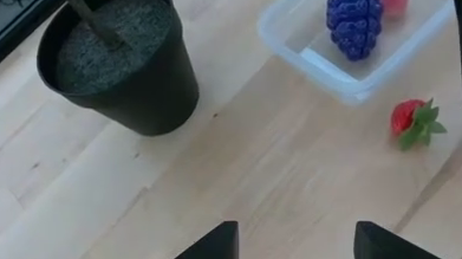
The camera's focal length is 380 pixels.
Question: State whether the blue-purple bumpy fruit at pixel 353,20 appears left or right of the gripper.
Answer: right

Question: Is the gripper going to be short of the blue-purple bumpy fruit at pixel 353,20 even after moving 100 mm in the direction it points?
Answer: Yes.

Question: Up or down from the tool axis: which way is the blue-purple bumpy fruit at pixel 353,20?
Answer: Up.

